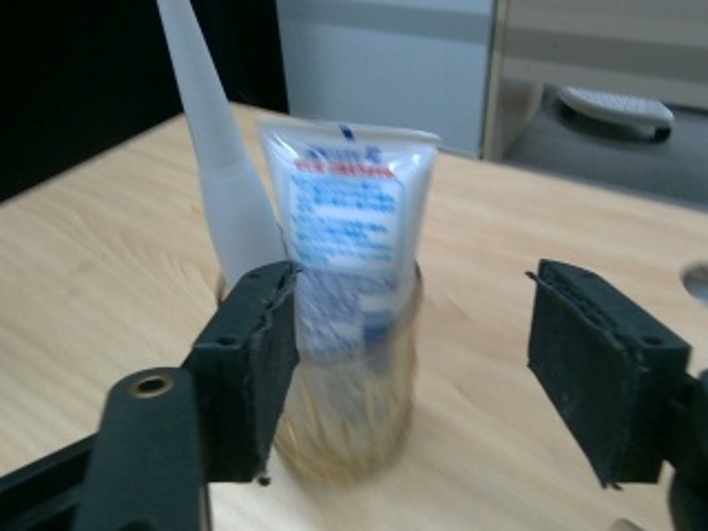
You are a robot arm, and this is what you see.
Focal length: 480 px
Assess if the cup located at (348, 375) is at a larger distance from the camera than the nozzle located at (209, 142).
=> yes
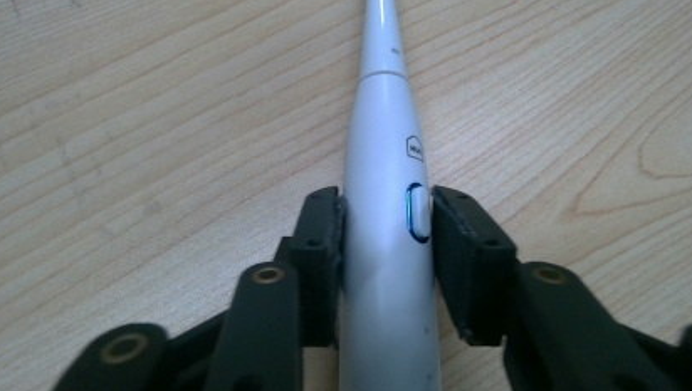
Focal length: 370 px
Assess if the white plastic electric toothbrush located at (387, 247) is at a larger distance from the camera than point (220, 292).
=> no
